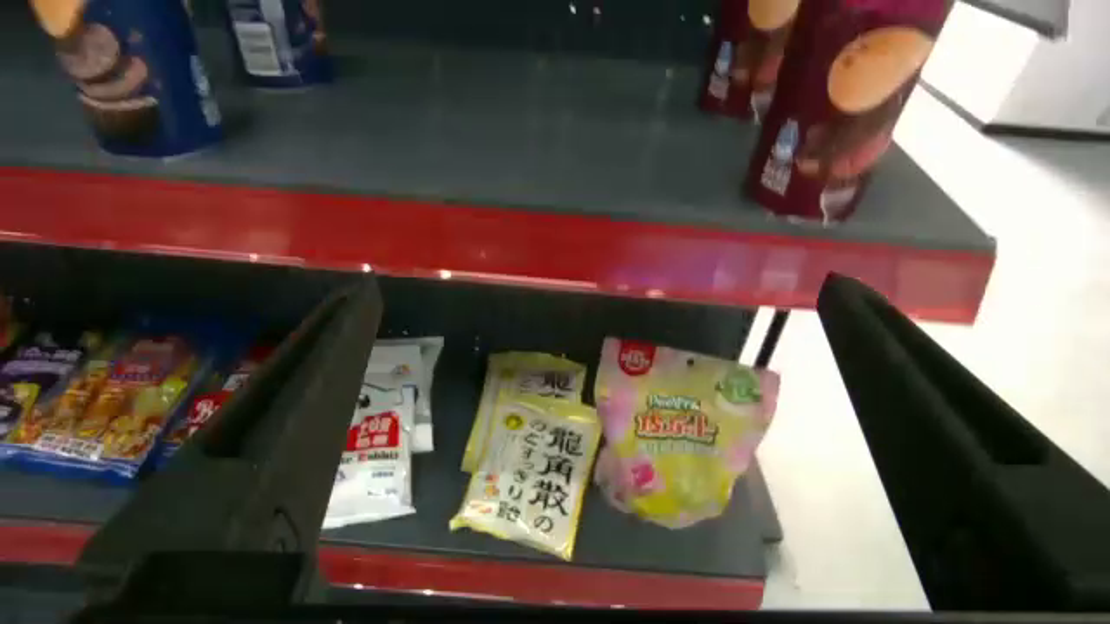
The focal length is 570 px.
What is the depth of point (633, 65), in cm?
53.6
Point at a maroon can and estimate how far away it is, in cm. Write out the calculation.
Position in the image: (861, 42)
Edges: (782, 71), (895, 121)
Span in pixels = sqrt((895 - 782)^2 + (121 - 71)^2) = 124 px
Real span ≈ 5.9 cm
Distance from the camera = focal length * real span / span in pixels = 570 * 5.9 / 124 = 27.1 cm
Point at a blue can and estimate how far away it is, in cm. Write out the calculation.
Position in the image: (125, 42)
Edges: (77, 87), (196, 49)
Span in pixels = sqrt((196 - 77)^2 + (87 - 49)^2) = 125 px
Real span ≈ 6.0 cm
Distance from the camera = focal length * real span / span in pixels = 570 * 6.0 / 125 = 27.4 cm
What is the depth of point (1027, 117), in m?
2.760
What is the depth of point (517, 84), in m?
0.475
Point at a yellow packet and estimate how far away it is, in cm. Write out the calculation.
Position in the image: (529, 482)
Edges: (483, 458), (587, 485)
Span in pixels = sqrt((587 - 483)^2 + (485 - 458)^2) = 107 px
Real span ≈ 12.3 cm
Distance from the camera = focal length * real span / span in pixels = 570 * 12.3 / 107 = 65.5 cm
